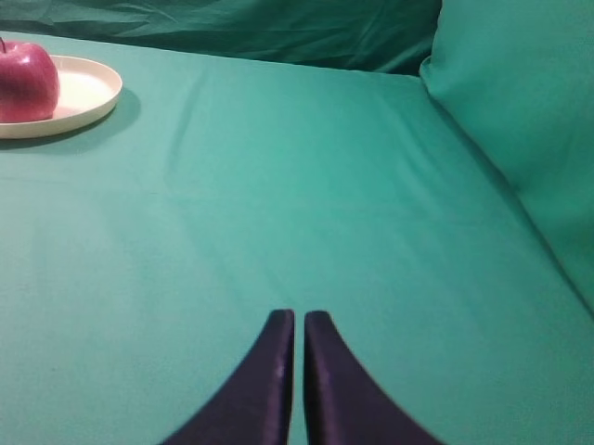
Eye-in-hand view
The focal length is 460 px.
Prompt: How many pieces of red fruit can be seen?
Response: Just one.

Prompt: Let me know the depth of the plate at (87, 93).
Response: roughly 20.7 inches

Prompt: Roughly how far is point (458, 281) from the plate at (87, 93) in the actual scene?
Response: roughly 17.5 inches

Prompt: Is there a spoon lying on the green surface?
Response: No, there is no spoon on the green surface.

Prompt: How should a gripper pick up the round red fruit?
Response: Close the gripper gently around its sides so that it isn't bruised.

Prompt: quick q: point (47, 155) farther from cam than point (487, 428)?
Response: yep

